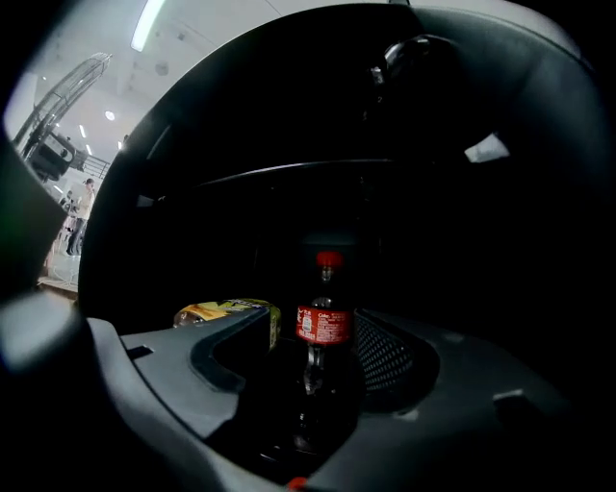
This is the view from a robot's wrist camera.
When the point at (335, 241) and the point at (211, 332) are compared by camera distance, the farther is the point at (335, 241).
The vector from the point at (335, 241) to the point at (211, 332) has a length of 28.1 cm.
